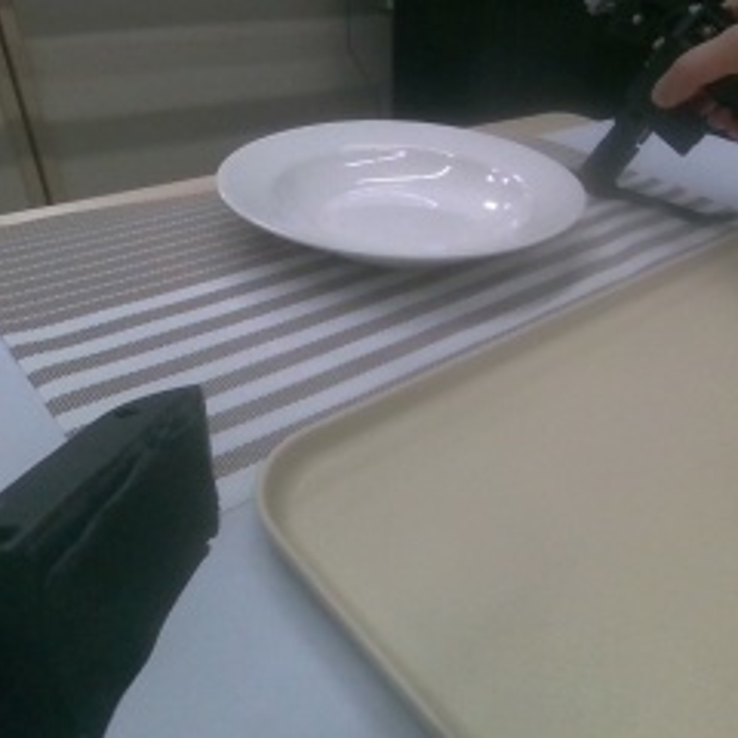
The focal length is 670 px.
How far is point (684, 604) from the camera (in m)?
0.207
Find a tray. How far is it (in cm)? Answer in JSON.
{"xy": [542, 521], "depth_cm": 22.9}
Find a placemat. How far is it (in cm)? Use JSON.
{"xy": [146, 299], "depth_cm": 32.8}
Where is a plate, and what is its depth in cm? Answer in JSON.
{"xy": [398, 192], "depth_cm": 44.5}
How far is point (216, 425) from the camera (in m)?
0.257
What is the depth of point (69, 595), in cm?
6.1
